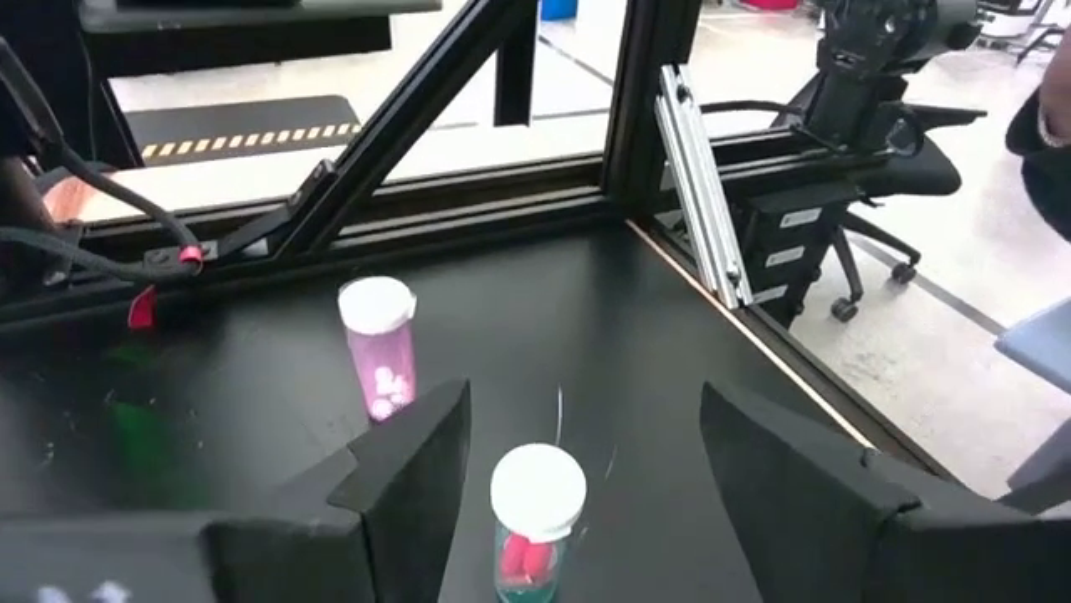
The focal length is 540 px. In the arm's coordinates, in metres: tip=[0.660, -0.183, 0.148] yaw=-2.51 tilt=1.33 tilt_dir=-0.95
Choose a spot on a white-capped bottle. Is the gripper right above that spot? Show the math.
White-capped bottle: pixel (536, 535)
Where the gripper would land: (569, 551)
Gap right in the picture ≈ -0.008 m
Gap up in the picture ≈ 0.004 m
Picture right, in the arm's axes = (cos(yaw), sin(yaw)) = (cos(-2.51), sin(-2.51)) = (-0.807, -0.590)
Picture up, in the arm's axes = (-sin(yaw), cos(yaw)) = (0.590, -0.807)
Move = gap right × picture right + gap up × picture up = -0.008 × (-0.807, -0.590) + 0.004 × (0.590, -0.807) = (0.009, 0.001) m
New position = tip + move = (0.660, -0.183) + (0.009, 0.001) = (0.669, -0.182) m
Length of the move = √(0.009² + 0.001²) = 0.009 m
Lined up (within 0.02 m)? 0.009 < 0.02, so yes
